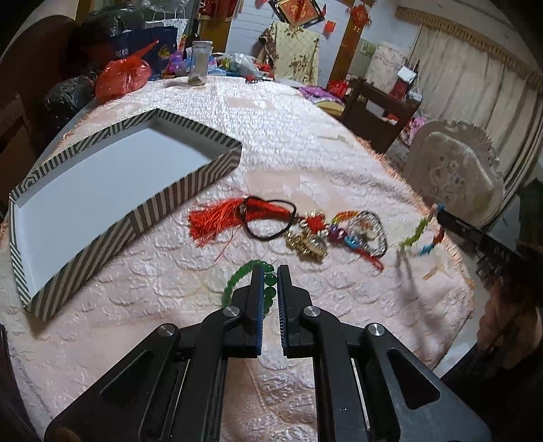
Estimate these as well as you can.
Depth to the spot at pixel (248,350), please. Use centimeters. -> 6.6 centimeters
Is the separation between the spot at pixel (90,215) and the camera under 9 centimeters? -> No
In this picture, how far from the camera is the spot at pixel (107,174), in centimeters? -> 23.1 centimeters
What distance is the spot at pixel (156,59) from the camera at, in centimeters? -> 56.9 centimeters
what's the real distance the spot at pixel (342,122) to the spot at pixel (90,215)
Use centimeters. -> 121.4 centimeters
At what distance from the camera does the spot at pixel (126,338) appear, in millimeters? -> 122 millimeters
